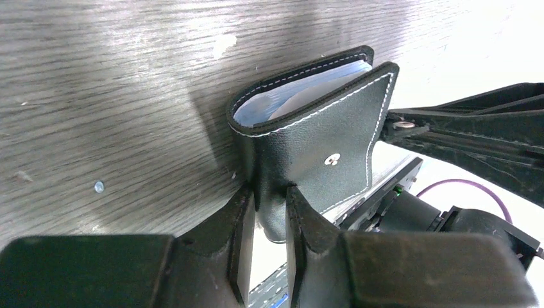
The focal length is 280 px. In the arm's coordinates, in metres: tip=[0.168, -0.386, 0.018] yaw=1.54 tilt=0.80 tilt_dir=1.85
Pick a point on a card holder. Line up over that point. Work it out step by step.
Card holder: at (305, 145)
Where the gripper would land: (257, 181)
Error right in the picture ≈ 0.002 m
Error up in the picture ≈ 0.038 m
Picture right, in the arm's axes = (cos(yaw), sin(yaw)) = (cos(1.54), sin(1.54)) = (0.031, 1.000)
Picture up, in the arm's axes = (-sin(yaw), cos(yaw)) = (-1.000, 0.031)
Move = error right × picture right + error up × picture up = 0.002 × (0.031, 1.000) + 0.038 × (-1.000, 0.031) = (-0.038, 0.003) m
Target = tip + move = (0.168, -0.386) + (-0.038, 0.003) = (0.130, -0.383) m
Length of the move = √((-0.038)² + 0.003²) = 0.038 m
Lined up to begin with (within 0.02 m)? 0.038 ≥ 0.02, so no
